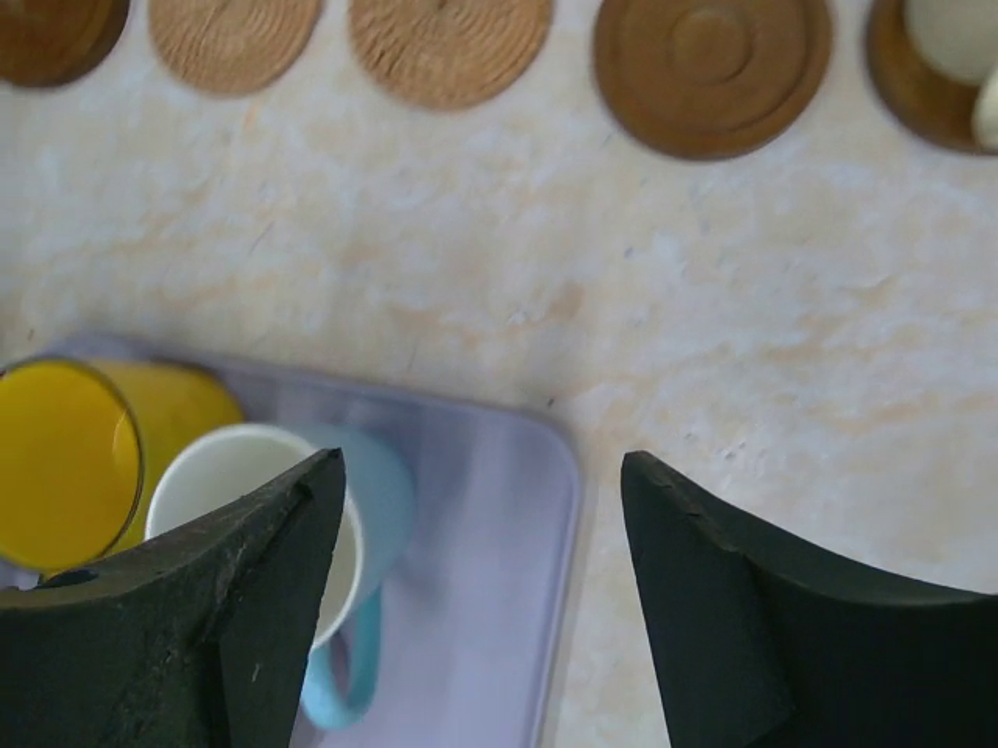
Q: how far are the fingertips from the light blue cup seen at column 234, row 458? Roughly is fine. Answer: 5in
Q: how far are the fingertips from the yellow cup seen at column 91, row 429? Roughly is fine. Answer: 10in
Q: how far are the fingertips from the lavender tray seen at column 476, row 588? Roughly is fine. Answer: 7in
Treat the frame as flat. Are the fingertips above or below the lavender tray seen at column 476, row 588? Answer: above
